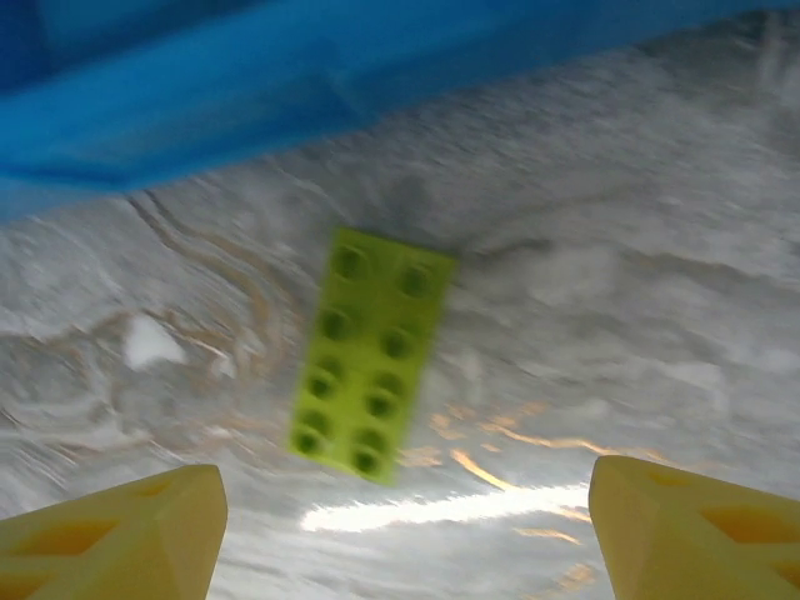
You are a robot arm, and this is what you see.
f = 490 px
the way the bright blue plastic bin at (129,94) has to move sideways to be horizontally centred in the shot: right.
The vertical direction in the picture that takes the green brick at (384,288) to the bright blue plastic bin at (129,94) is up.
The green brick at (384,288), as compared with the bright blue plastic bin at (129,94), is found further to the right in the image.
